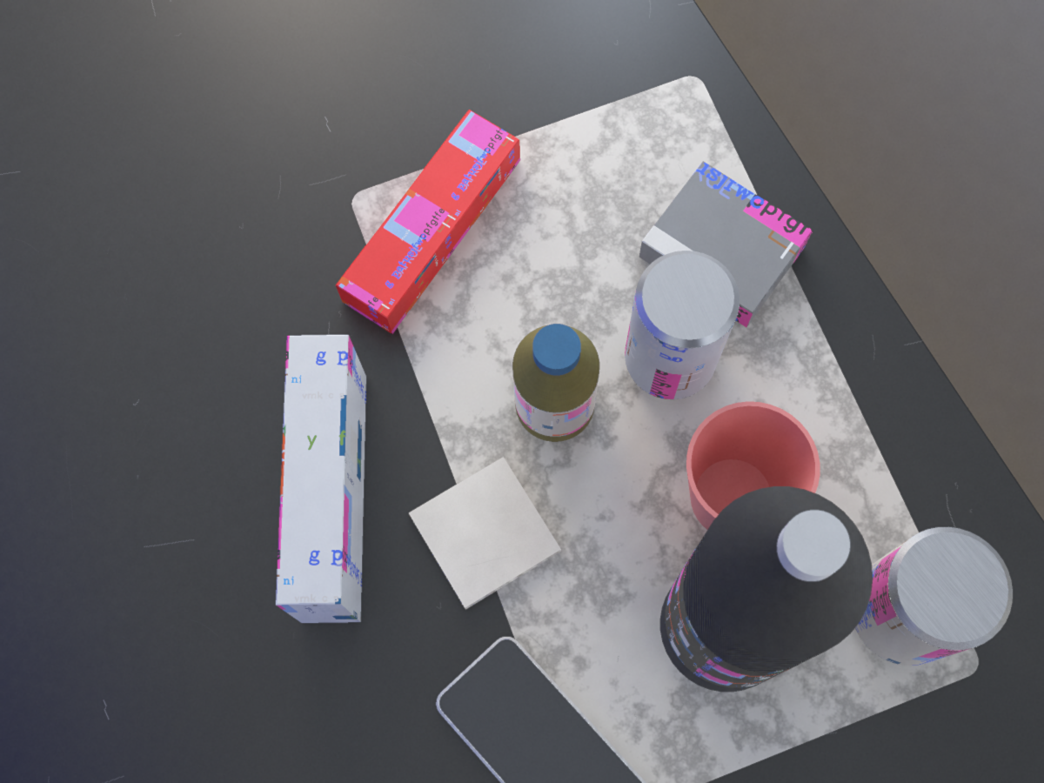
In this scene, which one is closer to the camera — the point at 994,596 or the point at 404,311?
the point at 994,596

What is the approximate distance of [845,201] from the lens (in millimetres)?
1709

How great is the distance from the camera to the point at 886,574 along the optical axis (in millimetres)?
798

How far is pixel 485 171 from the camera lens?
952mm

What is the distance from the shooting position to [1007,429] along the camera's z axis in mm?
1597

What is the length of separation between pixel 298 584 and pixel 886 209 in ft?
3.444

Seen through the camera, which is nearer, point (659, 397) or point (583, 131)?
point (659, 397)

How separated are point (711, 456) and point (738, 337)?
10.1cm

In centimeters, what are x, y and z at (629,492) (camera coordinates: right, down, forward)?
(7.5, 7.1, 91.6)

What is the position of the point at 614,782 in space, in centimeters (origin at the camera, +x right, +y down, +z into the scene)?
(6.0, 25.4, 85.2)

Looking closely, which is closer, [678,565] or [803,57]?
[678,565]

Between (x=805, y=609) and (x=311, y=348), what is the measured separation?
380 mm

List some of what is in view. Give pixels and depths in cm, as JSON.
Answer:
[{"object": "box", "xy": [730, 235], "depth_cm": 93.8}]

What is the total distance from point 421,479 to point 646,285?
0.218 m

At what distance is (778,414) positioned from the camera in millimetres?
836

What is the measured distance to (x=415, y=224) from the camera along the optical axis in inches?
37.01

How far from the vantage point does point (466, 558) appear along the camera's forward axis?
2.939 feet

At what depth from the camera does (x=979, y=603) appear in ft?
2.562
